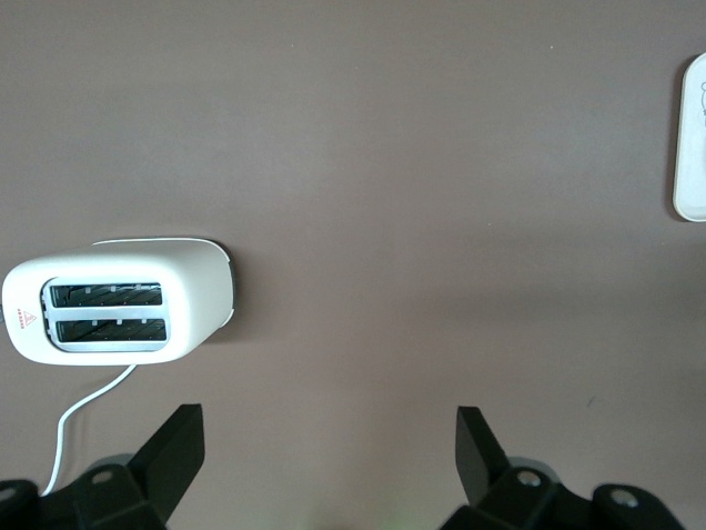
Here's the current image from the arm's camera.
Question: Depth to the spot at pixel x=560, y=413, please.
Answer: 654 mm

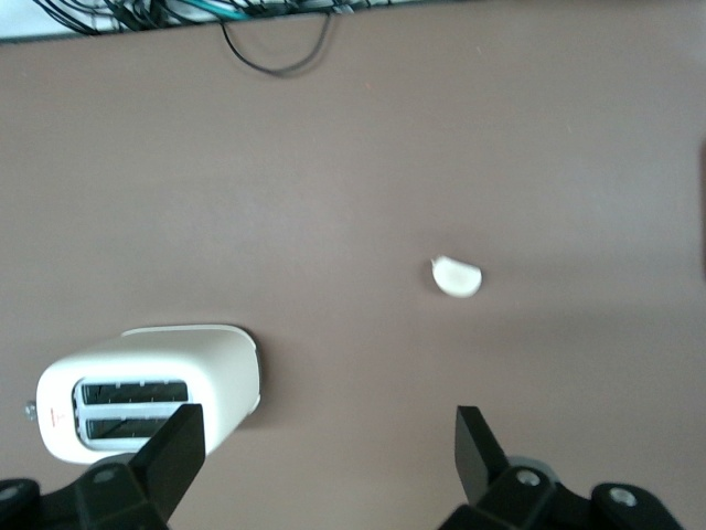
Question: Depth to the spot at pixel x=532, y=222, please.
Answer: 584 mm

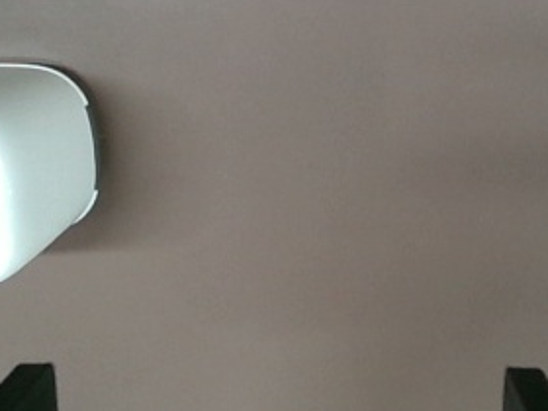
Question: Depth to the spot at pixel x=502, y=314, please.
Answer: 643 mm

